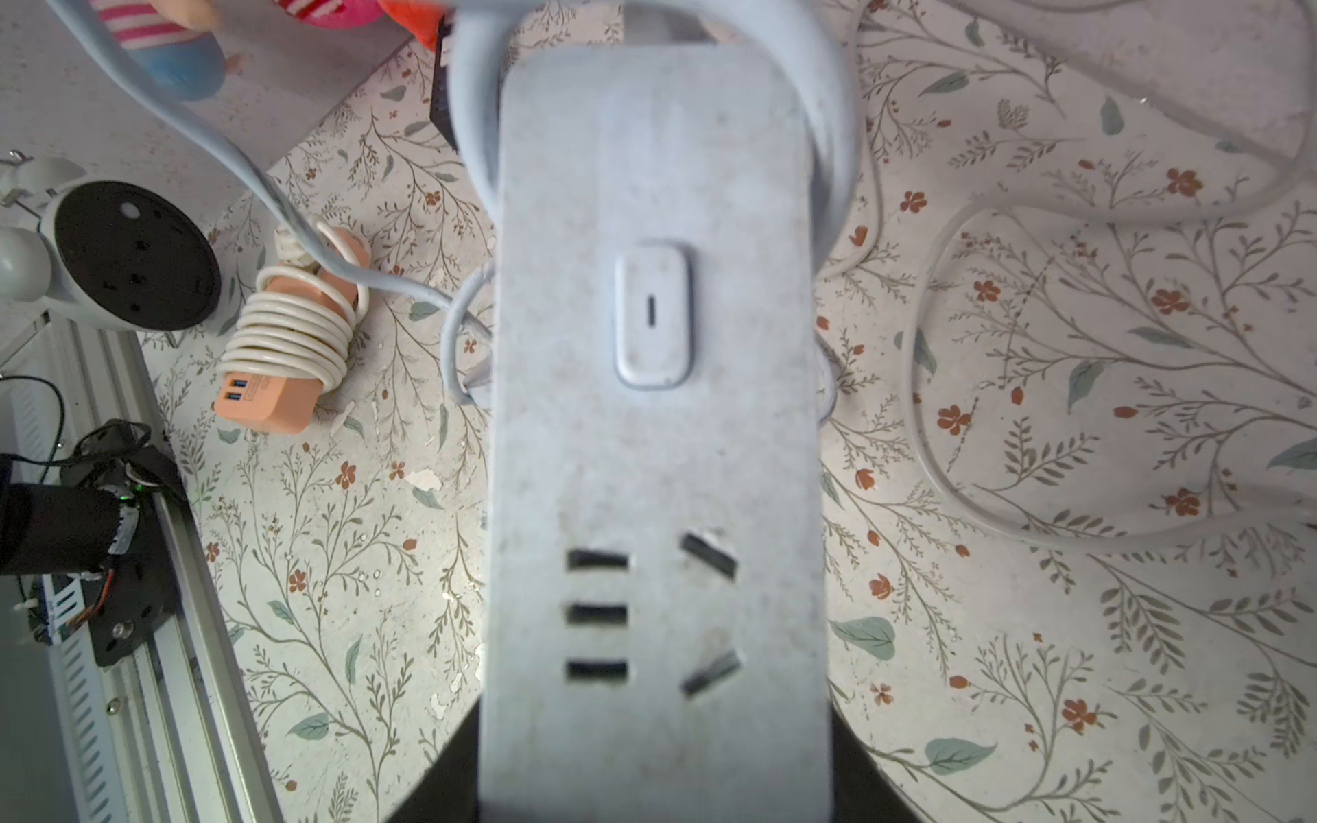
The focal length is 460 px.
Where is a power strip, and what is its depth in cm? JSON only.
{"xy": [656, 710], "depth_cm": 5.9}
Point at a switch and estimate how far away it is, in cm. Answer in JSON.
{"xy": [651, 338], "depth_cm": 6.3}
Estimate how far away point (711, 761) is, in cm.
6.0
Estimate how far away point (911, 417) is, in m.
0.27
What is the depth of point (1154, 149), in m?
0.29
